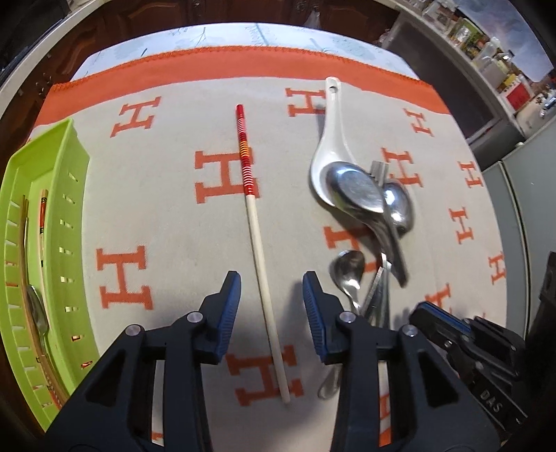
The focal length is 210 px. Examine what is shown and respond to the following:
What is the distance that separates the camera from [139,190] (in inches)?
5.51

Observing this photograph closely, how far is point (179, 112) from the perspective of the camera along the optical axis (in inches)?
6.54

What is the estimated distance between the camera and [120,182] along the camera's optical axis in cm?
13.9

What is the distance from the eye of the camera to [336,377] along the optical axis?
0.119m

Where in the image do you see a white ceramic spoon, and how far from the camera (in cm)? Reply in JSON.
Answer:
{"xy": [330, 139], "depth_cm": 16.8}

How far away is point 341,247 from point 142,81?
0.878 feet

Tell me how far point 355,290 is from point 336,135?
126 mm

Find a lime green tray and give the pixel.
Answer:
(70, 167)

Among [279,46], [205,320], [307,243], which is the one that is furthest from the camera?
[279,46]

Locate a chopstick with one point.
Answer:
(42,216)

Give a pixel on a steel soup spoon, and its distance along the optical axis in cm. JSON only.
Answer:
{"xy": [354, 191], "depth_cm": 14.0}

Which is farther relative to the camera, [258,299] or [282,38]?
[282,38]

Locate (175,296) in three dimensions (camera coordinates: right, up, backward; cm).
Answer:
(-6.3, -5.0, -12.3)

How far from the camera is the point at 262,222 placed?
0.484ft

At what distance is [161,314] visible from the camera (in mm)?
118

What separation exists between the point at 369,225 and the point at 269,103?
141 mm

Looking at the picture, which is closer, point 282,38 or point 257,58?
point 257,58

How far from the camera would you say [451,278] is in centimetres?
16.0

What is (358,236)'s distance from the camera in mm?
156

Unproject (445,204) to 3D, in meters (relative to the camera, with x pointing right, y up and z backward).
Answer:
(0.200, 0.016, -0.188)

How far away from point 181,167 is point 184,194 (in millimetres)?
23
